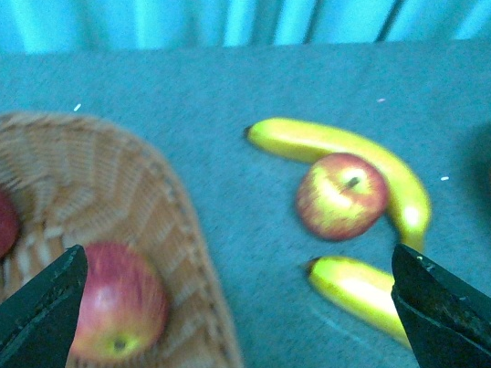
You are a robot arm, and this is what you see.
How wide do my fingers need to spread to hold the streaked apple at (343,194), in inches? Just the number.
3
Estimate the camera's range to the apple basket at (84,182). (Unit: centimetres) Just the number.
32
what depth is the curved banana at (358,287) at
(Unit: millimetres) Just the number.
263
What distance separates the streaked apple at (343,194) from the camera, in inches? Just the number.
11
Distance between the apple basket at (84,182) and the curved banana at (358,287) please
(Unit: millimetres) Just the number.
236
